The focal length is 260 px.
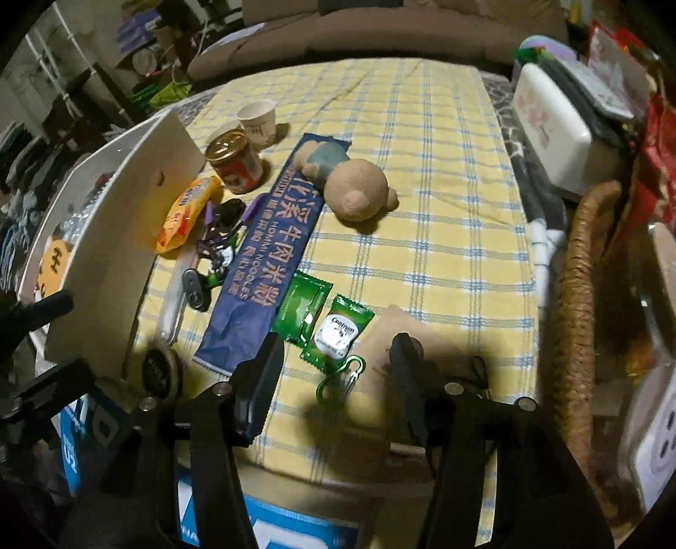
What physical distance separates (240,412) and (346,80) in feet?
1.49

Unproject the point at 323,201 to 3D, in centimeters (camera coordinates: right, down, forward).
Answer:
(-1.2, -6.7, 24.1)

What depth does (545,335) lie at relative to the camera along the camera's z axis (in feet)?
0.47

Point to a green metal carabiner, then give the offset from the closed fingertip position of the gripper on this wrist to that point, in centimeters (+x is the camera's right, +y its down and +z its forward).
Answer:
(340, 378), offset (0.2, 3.9, 4.6)

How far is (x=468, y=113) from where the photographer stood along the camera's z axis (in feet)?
0.88

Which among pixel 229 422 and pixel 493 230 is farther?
pixel 493 230

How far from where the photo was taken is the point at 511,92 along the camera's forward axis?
280 mm

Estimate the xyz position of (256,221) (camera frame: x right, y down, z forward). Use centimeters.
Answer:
(-7.4, -4.7, 23.1)

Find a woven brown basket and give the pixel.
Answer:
(579, 295)

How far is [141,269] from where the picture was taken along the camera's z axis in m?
0.23

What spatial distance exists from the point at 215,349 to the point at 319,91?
0.39 meters

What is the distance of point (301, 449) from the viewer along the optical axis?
15.7cm

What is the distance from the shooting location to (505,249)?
18.7 centimetres

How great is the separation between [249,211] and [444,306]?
19.3cm

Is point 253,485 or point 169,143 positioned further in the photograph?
point 169,143

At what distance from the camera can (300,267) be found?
22.0 centimetres

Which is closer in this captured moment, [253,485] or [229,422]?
[229,422]

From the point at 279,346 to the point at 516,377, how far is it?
16.2cm

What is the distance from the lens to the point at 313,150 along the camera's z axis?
20.9cm
